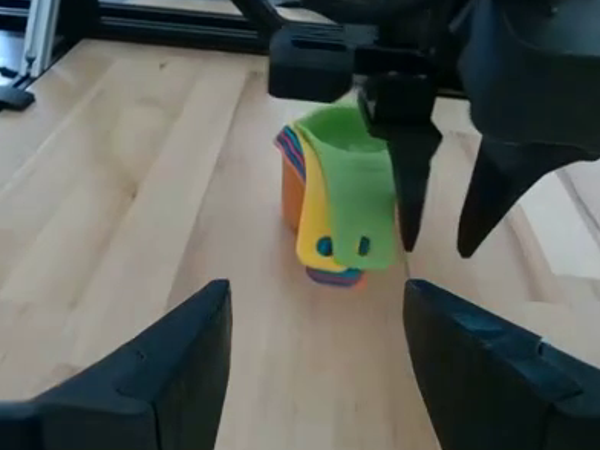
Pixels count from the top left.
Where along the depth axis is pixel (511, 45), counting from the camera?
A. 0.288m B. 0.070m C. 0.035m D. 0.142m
D
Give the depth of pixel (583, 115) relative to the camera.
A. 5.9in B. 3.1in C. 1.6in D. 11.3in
A
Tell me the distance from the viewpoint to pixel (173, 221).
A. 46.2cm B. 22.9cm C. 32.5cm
C
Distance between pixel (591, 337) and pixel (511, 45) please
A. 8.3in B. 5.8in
A
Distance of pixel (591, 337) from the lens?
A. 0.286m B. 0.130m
A
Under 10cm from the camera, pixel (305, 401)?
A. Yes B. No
B
